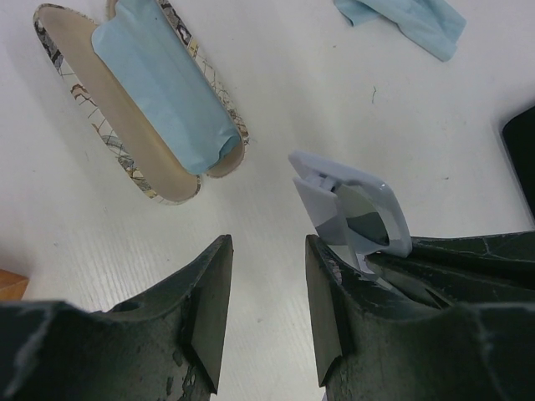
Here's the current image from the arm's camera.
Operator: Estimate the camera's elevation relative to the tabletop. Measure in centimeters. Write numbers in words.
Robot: twenty-eight centimetres
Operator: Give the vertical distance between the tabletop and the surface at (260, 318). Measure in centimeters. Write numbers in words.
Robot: zero centimetres
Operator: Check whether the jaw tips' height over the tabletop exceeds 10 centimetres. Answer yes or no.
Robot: yes
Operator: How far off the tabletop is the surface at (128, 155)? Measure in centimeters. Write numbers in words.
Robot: five centimetres
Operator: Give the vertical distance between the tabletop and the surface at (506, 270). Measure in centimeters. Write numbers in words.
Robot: nineteen centimetres
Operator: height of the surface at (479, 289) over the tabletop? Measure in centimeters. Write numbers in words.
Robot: nineteen centimetres
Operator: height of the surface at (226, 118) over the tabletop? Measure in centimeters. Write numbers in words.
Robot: five centimetres
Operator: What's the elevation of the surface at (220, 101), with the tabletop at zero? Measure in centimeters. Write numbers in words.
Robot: five centimetres
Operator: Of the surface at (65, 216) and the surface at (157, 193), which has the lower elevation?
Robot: the surface at (65, 216)
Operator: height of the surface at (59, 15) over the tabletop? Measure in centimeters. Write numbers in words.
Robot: four centimetres
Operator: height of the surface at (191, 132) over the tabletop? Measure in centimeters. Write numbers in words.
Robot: two centimetres
